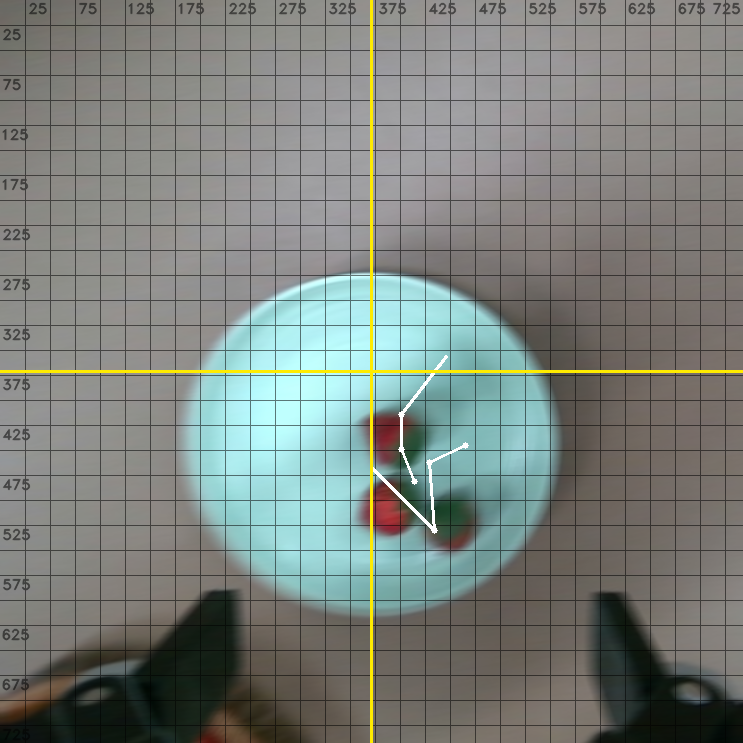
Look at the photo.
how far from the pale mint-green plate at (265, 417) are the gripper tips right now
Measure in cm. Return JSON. {"value_cm": 20}
